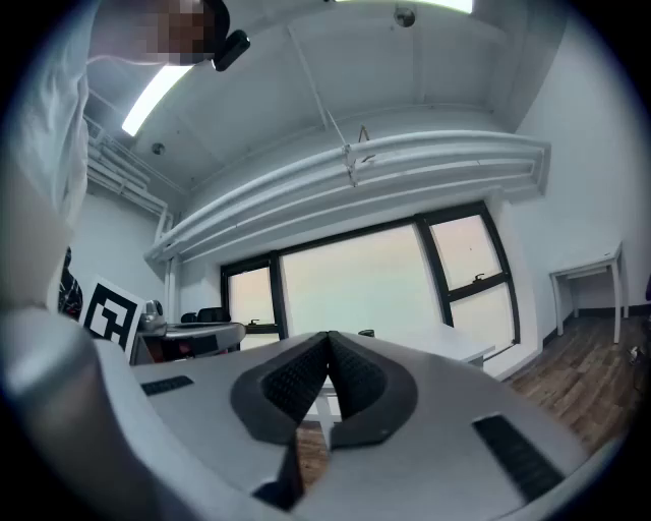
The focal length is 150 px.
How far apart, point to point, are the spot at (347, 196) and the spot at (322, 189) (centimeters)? I get 29.1 centimeters.
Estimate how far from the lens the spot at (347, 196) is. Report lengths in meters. 1.421 meters.
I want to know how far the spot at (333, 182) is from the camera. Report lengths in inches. The depth is 47.1 inches.
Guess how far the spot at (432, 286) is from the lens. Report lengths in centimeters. The spot at (432, 286) sits about 134.9 centimeters away.
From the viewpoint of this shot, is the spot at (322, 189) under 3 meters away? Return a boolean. True
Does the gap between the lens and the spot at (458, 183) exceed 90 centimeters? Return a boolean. True
